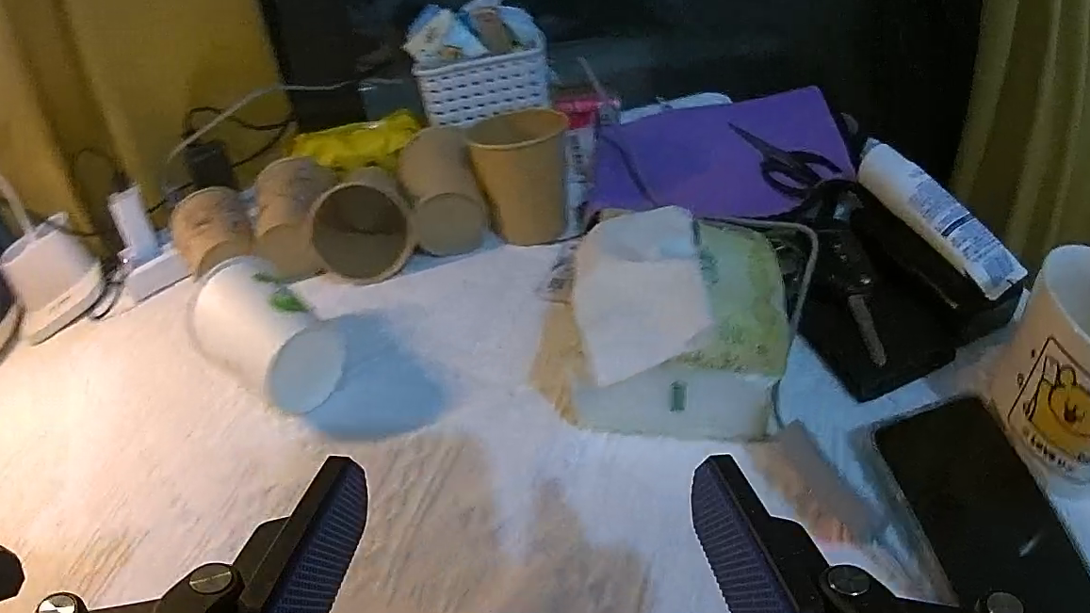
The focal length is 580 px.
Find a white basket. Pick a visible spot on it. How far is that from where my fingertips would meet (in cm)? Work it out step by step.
Where the fingertips would meet: at (532, 469), depth ≈ 12.9 cm
White basket: at (471, 90), depth ≈ 42.3 cm
Ahead = object depth − fingertip depth = 42.3 − 12.9 = 29.4 cm
Right of the fingertips ≈ -4.4 cm
Down from the fingertips ≈ -20.4 cm
Straight-line distance = √(ahead² + right² + down²) = √(29.4² + (-4.4)² + (-20.4)²) = 36.1 cm
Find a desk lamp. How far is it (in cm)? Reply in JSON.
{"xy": [42, 277], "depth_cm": 41.2}
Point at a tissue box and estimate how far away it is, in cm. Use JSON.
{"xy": [717, 392], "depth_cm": 23.1}
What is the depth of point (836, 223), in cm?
31.7
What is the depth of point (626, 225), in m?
0.301
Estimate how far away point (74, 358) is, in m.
0.371
